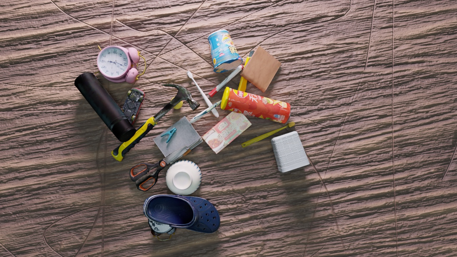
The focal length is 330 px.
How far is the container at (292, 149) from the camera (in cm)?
104.3
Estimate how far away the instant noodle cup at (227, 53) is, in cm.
103.9
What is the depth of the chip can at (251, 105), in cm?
103.4
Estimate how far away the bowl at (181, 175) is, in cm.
104.3
